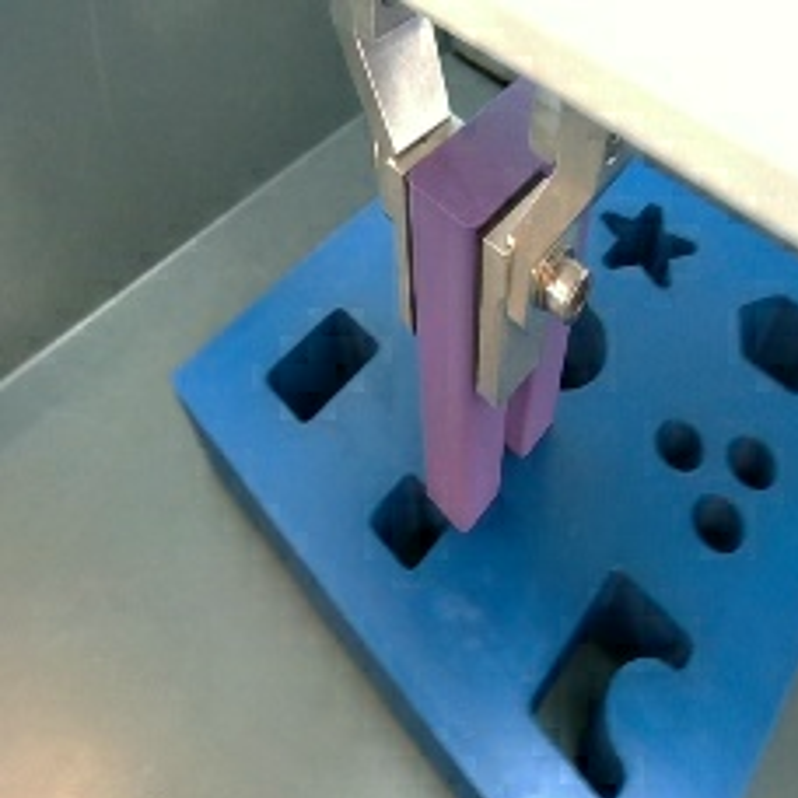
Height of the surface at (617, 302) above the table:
2 in.
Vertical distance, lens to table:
9 in.
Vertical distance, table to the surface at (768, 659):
2 in.
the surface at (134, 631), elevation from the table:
0 in.
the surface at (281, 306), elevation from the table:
2 in.
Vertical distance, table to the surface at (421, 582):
2 in.
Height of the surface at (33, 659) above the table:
0 in.
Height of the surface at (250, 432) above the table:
2 in.
